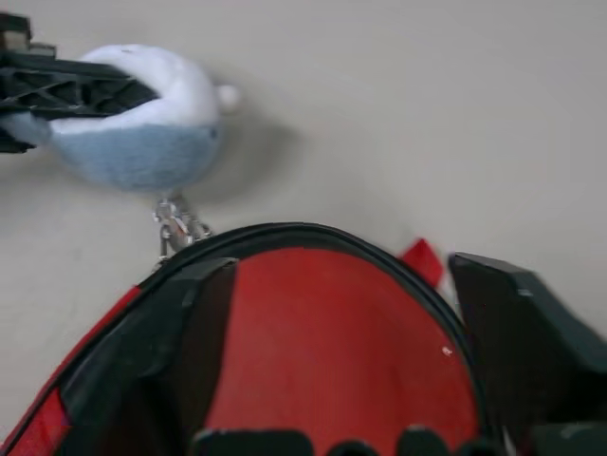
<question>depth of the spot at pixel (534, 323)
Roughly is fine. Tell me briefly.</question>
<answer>The spot at pixel (534, 323) sits 7 cm from the camera.</answer>
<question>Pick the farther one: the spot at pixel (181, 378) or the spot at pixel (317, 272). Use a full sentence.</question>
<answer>Seen from the camera, of the spot at pixel (181, 378) and the spot at pixel (317, 272) the further one is the spot at pixel (317, 272).</answer>
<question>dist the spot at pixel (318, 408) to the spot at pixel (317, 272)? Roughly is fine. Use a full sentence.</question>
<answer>A string stretched from the spot at pixel (318, 408) to the spot at pixel (317, 272) would measure 5 cm.</answer>
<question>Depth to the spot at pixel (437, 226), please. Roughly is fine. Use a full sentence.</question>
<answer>From where the picture was taken, the spot at pixel (437, 226) is about 20 cm away.</answer>
